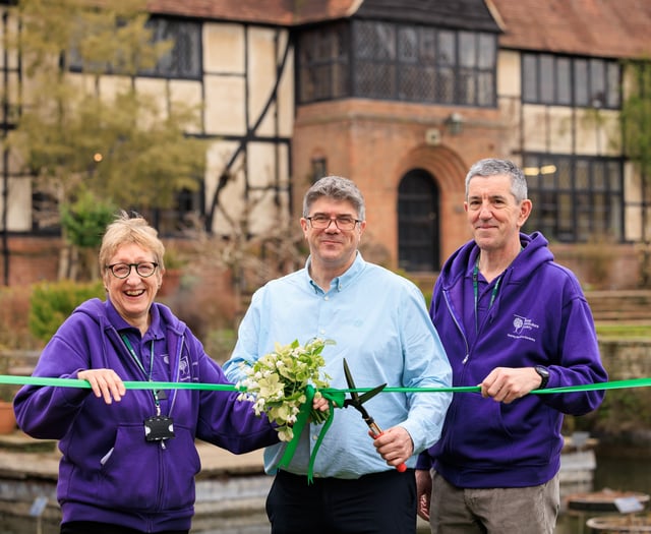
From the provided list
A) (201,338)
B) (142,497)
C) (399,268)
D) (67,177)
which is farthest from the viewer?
(399,268)

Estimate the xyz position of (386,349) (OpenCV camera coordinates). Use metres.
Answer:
(0.24, 0.32, 4.48)

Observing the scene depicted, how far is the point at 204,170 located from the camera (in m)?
24.4

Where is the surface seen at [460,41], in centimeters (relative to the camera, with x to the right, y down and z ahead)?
(322, -540, 2717)

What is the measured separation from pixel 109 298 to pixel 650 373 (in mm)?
15546

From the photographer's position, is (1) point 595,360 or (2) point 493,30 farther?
(2) point 493,30

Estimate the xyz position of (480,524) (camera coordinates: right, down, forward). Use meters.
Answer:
(0.65, 1.07, 4.73)

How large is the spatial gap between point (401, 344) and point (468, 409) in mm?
447

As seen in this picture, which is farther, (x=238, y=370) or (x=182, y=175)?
(x=182, y=175)

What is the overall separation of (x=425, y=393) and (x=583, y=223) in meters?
26.6

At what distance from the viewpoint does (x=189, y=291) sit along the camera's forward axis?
19.7m

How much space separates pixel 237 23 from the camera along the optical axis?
26.0 meters

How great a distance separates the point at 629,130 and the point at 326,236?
27.3m

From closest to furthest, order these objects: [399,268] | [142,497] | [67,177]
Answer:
[142,497]
[67,177]
[399,268]

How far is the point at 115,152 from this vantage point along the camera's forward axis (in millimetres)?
23000

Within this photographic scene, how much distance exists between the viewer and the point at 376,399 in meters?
4.48

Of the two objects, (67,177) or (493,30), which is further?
(493,30)

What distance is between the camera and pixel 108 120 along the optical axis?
73.3 feet

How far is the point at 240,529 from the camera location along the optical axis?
11406 mm

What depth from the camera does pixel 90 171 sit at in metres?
23.2

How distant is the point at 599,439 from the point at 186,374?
48.7 ft

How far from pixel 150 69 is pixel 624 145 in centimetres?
1321

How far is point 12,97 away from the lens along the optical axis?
922 inches
